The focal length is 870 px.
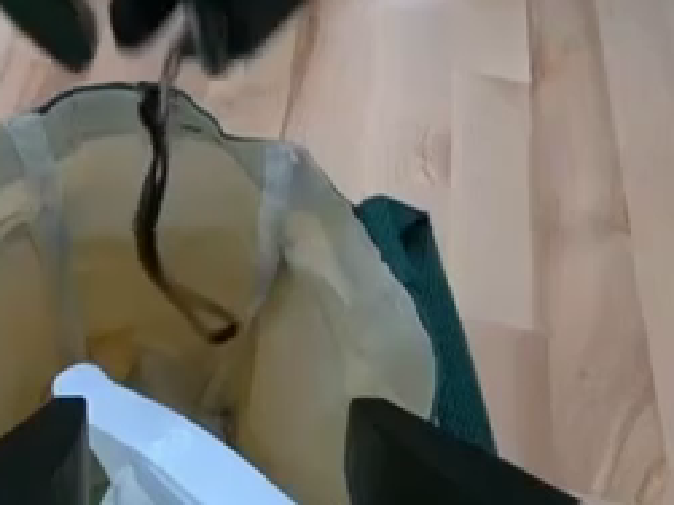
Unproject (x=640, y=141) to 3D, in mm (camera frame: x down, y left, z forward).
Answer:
(-62, -166, 543)

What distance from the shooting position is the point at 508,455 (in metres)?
0.380

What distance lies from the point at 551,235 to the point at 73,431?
16.04 inches

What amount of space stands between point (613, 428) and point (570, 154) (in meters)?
0.177

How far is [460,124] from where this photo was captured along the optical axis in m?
0.523

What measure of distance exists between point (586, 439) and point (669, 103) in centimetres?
25.9

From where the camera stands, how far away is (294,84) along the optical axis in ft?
1.700

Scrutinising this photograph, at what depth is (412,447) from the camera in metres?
0.090

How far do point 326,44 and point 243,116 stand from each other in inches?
3.51

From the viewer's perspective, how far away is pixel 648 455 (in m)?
0.396

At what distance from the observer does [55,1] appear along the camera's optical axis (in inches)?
5.62

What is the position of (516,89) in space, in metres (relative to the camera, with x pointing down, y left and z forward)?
(-0.095, -0.102, 0.554)

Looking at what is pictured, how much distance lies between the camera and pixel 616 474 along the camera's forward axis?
1.268 feet

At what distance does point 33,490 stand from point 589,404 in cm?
36.2

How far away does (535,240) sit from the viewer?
1.546 feet

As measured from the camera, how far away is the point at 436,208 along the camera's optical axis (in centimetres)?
47.3

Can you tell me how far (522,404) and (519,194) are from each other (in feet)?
0.437

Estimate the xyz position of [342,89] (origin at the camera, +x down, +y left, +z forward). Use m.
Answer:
(-0.094, -0.001, 0.524)
